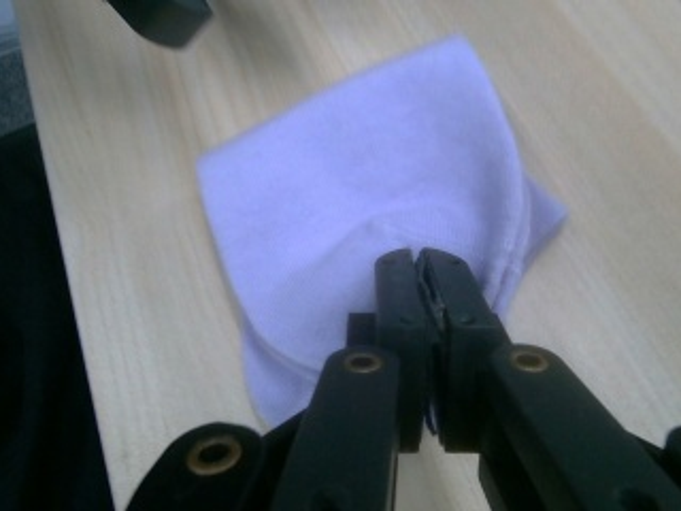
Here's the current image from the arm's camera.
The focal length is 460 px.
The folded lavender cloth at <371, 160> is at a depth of 4.5in.
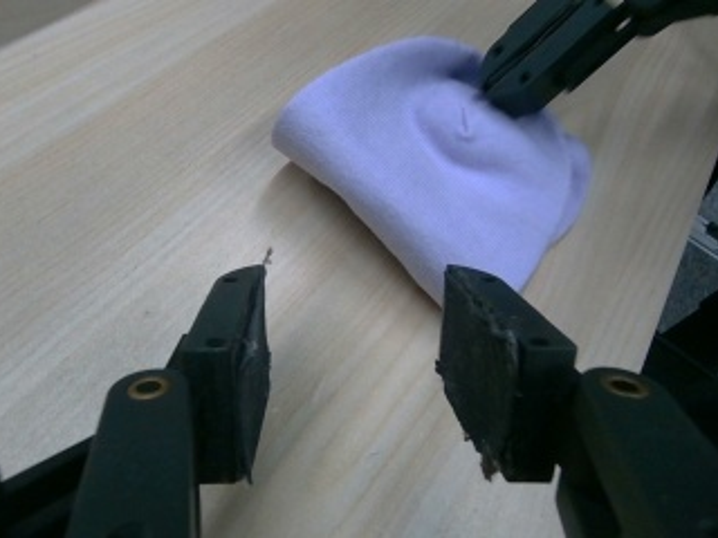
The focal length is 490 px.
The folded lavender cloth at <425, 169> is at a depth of 6.1in.
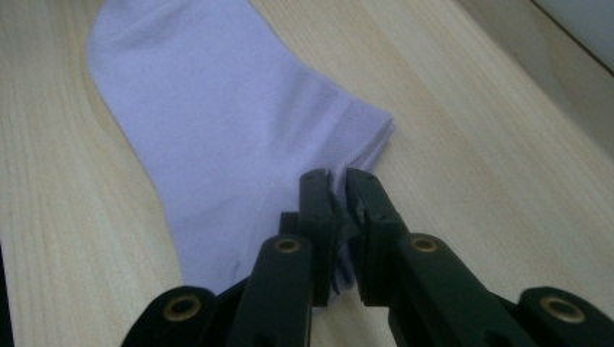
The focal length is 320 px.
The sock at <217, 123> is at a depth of 5.1in.
